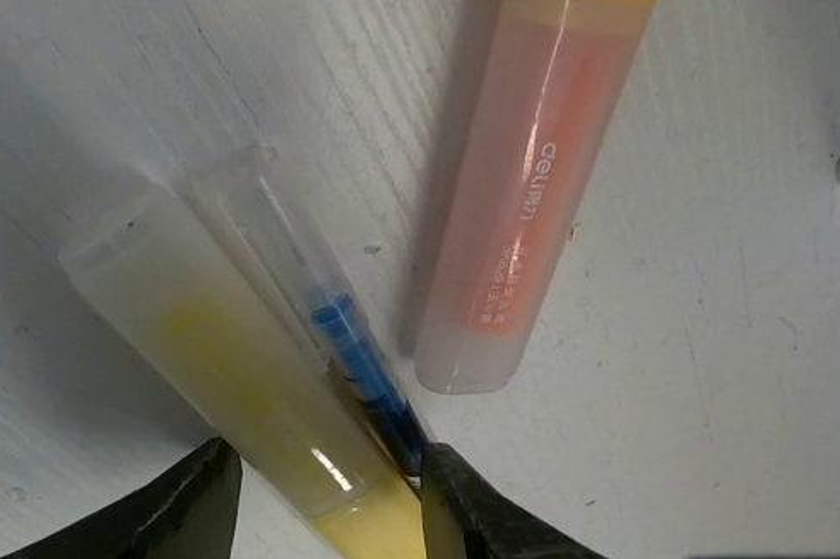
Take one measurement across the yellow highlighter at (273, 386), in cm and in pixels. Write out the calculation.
Actual span ≈ 2.4 cm
Edge pixels: (222, 434), (314, 349)
Span in the image = sqrt((314 - 222)^2 + (434 - 349)^2) = 125 px
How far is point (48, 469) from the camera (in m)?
0.14
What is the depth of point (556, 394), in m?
0.17
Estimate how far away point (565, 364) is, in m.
0.16
